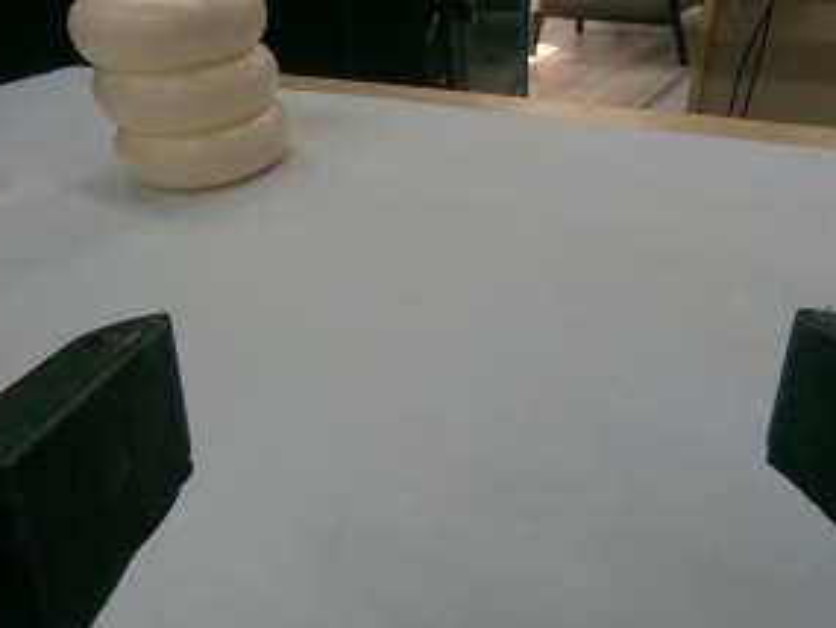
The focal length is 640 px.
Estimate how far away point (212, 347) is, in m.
0.241
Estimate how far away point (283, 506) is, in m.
0.177
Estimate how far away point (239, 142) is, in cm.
35.9
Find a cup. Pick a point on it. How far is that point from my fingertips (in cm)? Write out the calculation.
Where the fingertips would meet: at (483, 388), depth ≈ 11.2 cm
Cup: at (186, 89), depth ≈ 33.2 cm
Forward = object depth - fingertip depth = 33.2 - 11.2 = 22.0 cm
Right of the fingertips ≈ -13.8 cm
Down from the fingertips ≈ -14.4 cm
Total distance = sqrt(forward^2 + right^2 + down^2) = sqrt(22.0^2 + (-13.8)^2 + (-14.4)^2) = 29.7 cm
